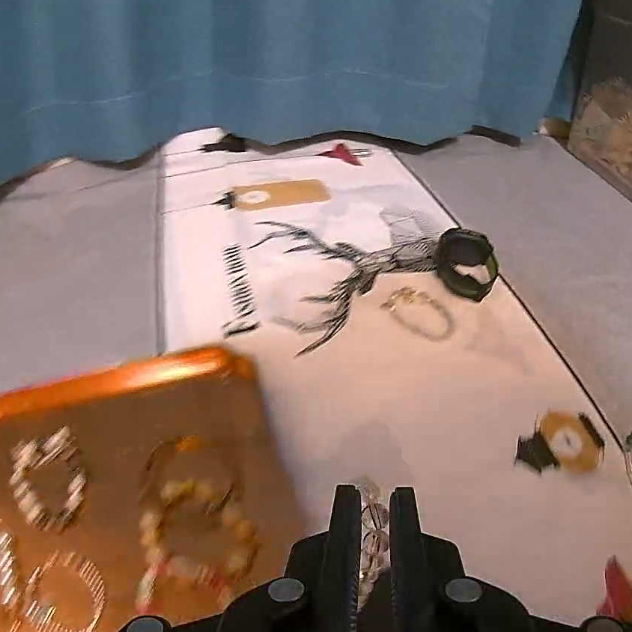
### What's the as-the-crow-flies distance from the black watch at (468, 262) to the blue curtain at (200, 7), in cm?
47.5

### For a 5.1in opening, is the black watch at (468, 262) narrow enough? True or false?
true

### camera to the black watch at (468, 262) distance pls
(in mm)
412

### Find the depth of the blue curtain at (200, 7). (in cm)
40.8

